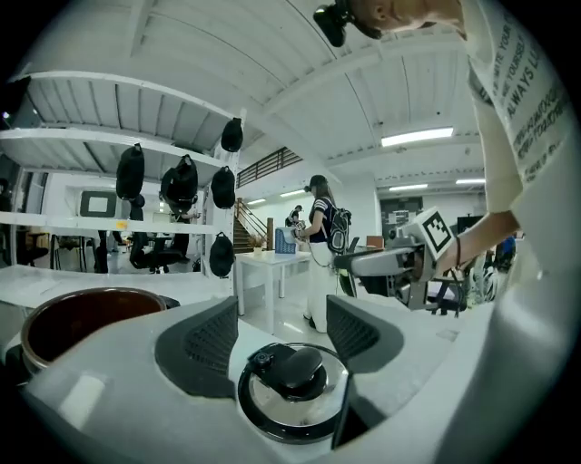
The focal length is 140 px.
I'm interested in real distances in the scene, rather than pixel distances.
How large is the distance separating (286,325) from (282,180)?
4.47m

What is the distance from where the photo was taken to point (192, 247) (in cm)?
367.9

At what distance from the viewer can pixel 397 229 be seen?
0.688ft

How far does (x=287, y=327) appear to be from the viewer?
1320 mm

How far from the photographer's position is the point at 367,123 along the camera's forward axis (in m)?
1.84

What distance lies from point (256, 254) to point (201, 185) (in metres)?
0.93

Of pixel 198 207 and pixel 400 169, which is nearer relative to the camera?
pixel 198 207

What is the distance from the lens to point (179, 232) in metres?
0.61

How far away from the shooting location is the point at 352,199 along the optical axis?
4093mm

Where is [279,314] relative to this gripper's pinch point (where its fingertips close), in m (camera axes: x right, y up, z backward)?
(-0.099, -1.015, -1.475)

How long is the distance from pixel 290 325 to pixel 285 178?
14.433 ft

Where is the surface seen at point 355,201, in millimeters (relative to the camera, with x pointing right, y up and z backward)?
(2201, 918, -4056)

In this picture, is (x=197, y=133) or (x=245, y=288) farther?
(x=245, y=288)

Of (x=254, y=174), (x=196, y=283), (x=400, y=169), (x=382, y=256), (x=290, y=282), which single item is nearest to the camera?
(x=382, y=256)

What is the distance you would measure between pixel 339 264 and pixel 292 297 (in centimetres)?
206.4

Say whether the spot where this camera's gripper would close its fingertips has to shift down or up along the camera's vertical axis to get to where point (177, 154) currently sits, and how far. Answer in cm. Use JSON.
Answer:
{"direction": "up", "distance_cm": 47.1}

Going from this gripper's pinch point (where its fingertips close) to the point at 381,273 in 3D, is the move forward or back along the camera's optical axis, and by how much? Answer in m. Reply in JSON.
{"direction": "forward", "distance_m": 0.047}

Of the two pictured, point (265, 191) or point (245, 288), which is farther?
point (265, 191)

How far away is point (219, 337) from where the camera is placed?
0.06 metres

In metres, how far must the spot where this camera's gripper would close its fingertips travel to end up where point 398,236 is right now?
0.21

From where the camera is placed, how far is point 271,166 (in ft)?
15.27

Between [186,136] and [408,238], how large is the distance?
1.62 meters

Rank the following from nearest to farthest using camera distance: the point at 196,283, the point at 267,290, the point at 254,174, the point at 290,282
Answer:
the point at 196,283, the point at 267,290, the point at 290,282, the point at 254,174

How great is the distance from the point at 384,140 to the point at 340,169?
1.90m

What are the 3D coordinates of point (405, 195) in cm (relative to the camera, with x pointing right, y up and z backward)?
(459.4, 135.8, -424.2)

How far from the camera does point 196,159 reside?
663mm

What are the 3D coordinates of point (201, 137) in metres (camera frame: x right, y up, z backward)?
(-0.782, 0.868, -1.012)
